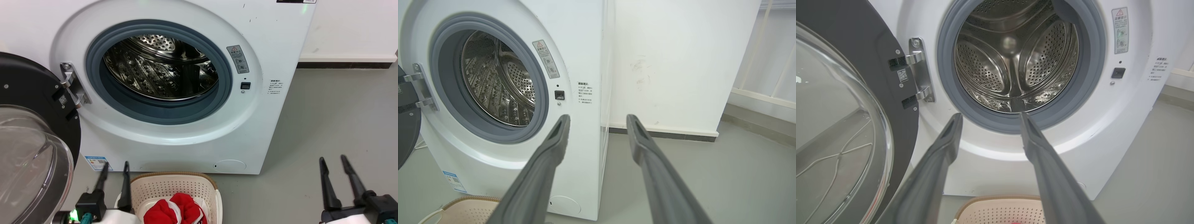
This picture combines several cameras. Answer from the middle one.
Give me the range from the camera to the white wall near 662,62. In centimeters, please. Just the number.
83.6
Depth check: which is nearer the camera, the spot at 764,68 or the spot at 702,114?
spot at 702,114
Which lies at the greater depth: the spot at 642,145 or the spot at 455,149?
spot at 455,149
How far is the spot at 748,97 from where the picture was taken in centimeters? Just the number.
121.5
Checking: how far is the spot at 678,156 from the white wall near 662,62 in centimeters? Just the number.
54.0
What's the range from the camera to the spot at 489,210 in centimeters? Just the number.
47.5
The spot at 678,156: more than 60 centimetres from the lens or not?
Yes
